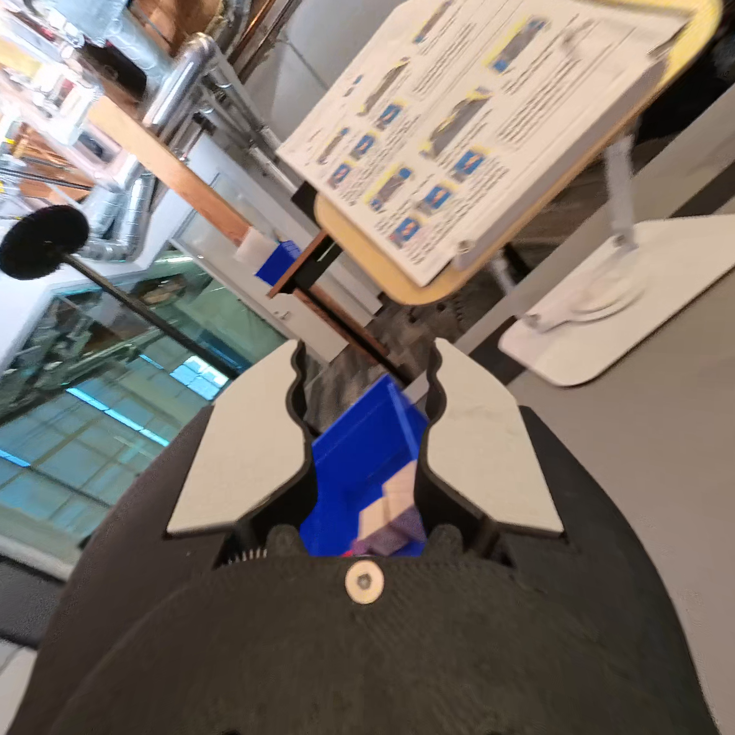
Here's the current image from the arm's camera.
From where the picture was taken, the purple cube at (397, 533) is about 1.1 ft away.
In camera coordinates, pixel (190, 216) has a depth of 11.4 ft.
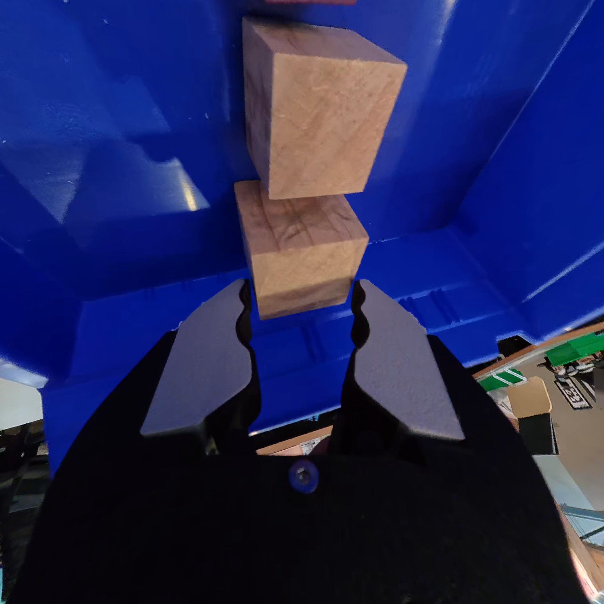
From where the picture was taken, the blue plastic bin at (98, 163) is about 0.3 ft away.
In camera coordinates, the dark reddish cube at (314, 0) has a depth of 0.2 ft.
